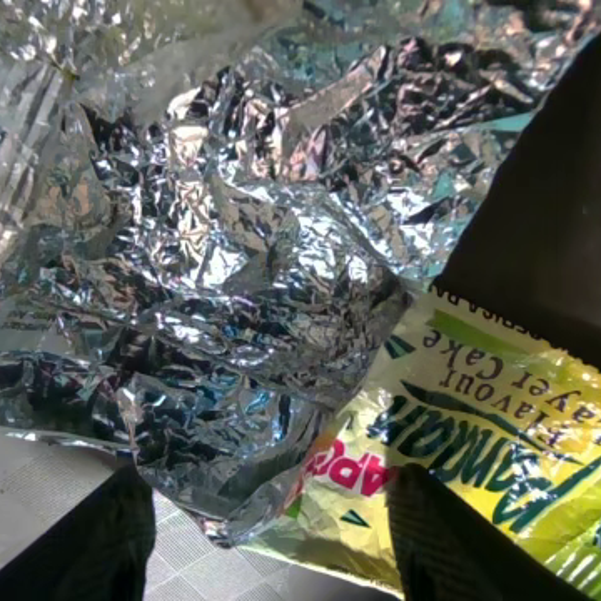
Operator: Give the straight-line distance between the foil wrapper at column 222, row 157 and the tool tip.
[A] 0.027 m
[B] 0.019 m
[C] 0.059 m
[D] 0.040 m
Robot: [C]
